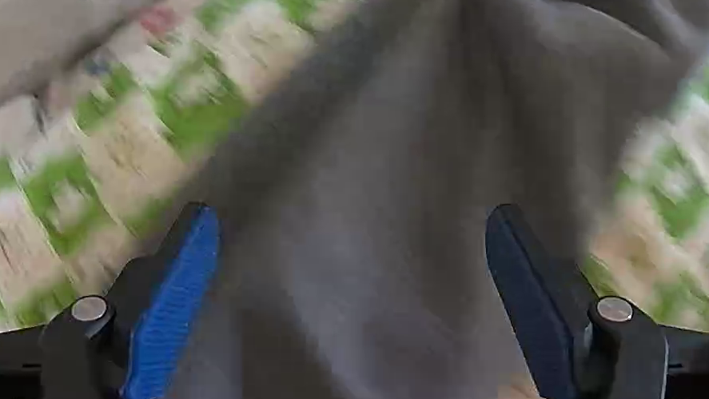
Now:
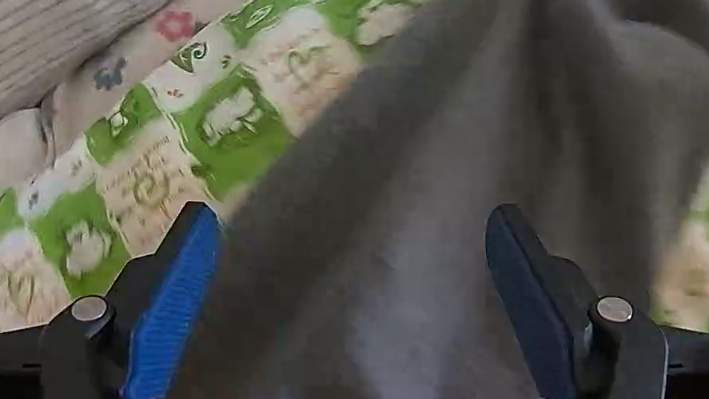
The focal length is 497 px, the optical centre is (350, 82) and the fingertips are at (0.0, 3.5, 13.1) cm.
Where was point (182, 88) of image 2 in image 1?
[158, 68]
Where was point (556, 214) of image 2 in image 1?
[484, 178]
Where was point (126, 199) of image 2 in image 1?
[107, 163]
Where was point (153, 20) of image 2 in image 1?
[138, 17]
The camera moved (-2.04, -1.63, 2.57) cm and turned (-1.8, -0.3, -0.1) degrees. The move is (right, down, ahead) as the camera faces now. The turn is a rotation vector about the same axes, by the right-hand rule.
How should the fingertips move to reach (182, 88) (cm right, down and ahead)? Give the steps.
Same point in image 1: (158, 68)
Lens distortion: small
With the camera's turn undone = (158, 68) rotated by (1.8, 0.3, 0.1) degrees = (161, 52)
Shift in y = 52 - 88 = -36 px
Pixels from centre = 52 - 82 = -30 px
Depth = (focal length * move down - pixels from centre * move ahead) / shift = (497 * (-1.63) - (-30) * 2.57) / (-36) = (-810.11 - (-77.1)) / (-36) = -733.01 / (-36) = 20.4 cm
Right of the camera ~ -7.2 cm
Down from the camera ~ 0.2 cm
From the fingertips = (right, down, depth) - fingertips = (-7.2, 0.2, 20.4) - (0.0, 3.5, 13.1) = (-7.2, -3.3, 7.3) cm
Would the fingertips close on that exact spot? no
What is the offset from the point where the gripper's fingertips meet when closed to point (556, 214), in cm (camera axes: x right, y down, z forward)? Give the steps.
Same point in image 1: (484, 178)
Lens distortion: too large to triangulate
Estimated depth ~ 16.3 cm
Right of the camera ~ 7.4 cm
Down from the camera ~ 4.7 cm
From the fingertips = (right, down, depth) - fingertips = (7.4, 4.7, 16.3) - (0.0, 3.5, 13.1) = (7.4, 1.2, 3.2) cm
Would the fingertips close on that exact spot? no
